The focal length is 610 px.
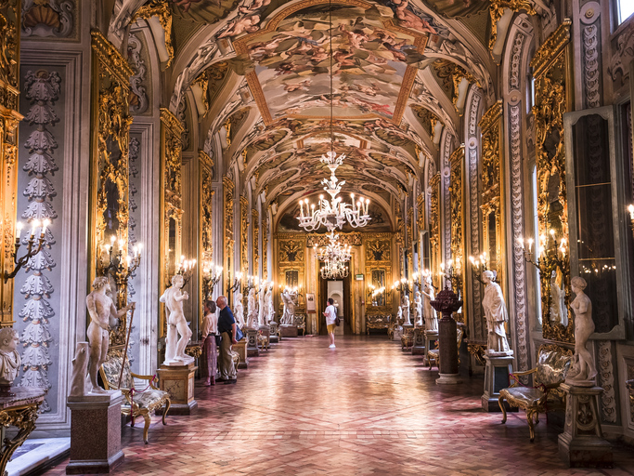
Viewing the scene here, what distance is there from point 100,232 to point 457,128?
9652mm

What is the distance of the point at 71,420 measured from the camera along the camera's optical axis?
20.2ft

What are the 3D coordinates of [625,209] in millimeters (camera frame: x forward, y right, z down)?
(7068, 3586, -329)

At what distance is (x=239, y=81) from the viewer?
1481 cm

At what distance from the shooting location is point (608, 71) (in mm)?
7324

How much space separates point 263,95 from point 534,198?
28.1 feet

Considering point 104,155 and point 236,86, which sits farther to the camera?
point 236,86

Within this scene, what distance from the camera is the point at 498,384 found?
9.32 m

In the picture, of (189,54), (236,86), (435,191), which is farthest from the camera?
(435,191)

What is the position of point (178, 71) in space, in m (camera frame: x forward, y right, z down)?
(11.64, -2.62, -3.15)

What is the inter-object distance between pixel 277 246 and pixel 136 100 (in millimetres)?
22557

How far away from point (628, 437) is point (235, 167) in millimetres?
15829

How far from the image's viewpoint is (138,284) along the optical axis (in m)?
10.5

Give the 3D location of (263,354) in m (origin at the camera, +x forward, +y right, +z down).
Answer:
(20.14, -1.77, 3.83)

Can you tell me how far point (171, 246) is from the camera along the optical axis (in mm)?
11930

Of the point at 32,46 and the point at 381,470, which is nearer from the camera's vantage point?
the point at 381,470

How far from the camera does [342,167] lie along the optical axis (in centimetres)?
2706

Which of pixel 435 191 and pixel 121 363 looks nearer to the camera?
pixel 121 363

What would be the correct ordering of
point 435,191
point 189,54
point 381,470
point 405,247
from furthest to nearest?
point 405,247
point 435,191
point 189,54
point 381,470

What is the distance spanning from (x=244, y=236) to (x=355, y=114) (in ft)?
19.4

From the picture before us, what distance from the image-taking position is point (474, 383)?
12326 mm

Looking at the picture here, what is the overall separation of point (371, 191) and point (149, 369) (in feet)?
73.0

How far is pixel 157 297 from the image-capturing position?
1060 centimetres
